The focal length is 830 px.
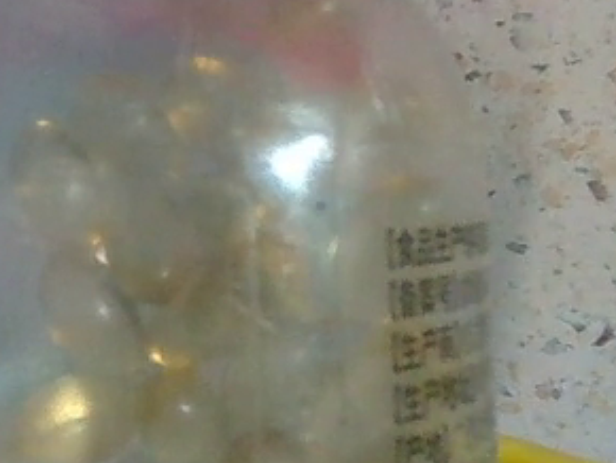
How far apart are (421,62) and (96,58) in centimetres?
2.5

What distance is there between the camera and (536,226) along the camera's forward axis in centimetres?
11.2

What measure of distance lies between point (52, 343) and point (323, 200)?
19mm

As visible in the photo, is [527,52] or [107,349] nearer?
[107,349]

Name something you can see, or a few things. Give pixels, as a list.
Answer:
- clear bottle (175, 139)

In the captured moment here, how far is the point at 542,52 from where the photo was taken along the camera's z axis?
98 millimetres

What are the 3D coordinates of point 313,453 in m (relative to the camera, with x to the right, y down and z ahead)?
(0.000, 0.013, 0.052)

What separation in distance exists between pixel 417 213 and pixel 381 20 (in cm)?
1.5

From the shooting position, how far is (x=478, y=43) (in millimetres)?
100

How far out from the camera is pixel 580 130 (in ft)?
0.33

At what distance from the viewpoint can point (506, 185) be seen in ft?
0.36

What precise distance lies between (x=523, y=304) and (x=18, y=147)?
85mm

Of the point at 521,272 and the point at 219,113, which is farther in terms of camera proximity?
the point at 521,272

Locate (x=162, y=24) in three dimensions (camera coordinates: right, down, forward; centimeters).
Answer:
(-1.0, -1.4, 5.3)

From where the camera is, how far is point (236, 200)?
52mm

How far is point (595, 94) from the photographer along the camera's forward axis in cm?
9.8

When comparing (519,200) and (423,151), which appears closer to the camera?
(423,151)

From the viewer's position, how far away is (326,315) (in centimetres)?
5.4
